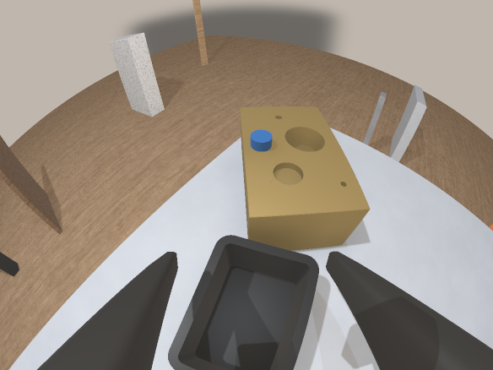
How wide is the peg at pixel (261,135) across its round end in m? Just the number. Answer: 0.020
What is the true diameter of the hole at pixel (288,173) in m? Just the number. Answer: 0.026
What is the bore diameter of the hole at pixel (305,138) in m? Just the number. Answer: 0.042
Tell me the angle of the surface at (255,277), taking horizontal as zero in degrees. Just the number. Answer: 1
